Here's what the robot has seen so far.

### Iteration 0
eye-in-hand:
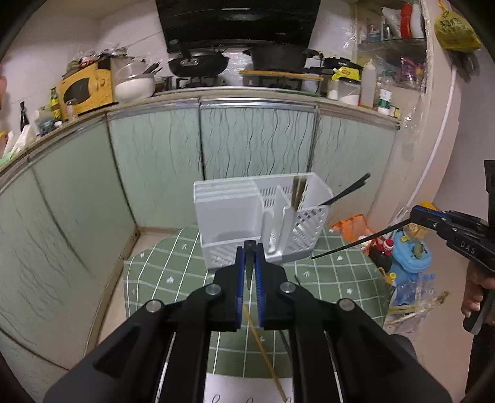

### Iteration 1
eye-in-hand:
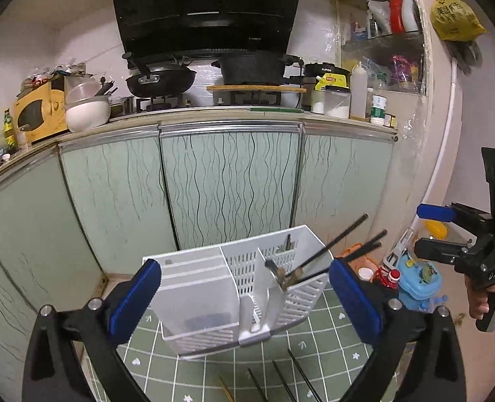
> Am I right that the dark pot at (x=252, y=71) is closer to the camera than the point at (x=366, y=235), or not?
yes
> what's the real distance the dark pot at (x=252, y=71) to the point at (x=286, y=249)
about 70.6 centimetres
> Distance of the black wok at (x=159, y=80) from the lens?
about 62.7 centimetres
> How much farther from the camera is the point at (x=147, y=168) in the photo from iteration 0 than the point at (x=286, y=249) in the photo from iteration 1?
45.4 centimetres
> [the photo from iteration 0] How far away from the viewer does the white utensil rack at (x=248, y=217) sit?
about 31.2 centimetres
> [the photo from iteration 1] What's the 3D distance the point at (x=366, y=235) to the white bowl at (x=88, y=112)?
about 126.3 centimetres
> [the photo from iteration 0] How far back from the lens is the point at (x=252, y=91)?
about 60.5 centimetres
